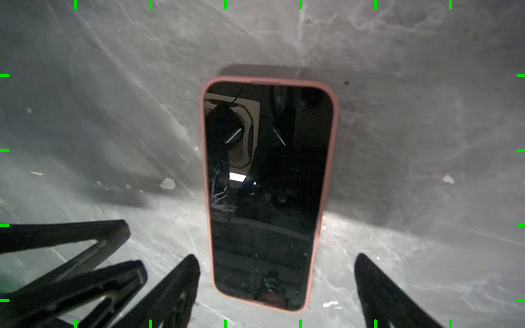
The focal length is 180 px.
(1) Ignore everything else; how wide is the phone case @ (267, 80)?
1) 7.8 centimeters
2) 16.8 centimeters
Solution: 1
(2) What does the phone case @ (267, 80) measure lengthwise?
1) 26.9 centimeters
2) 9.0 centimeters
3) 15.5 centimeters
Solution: 3
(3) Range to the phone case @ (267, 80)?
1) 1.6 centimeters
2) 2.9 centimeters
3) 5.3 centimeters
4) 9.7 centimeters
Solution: 4
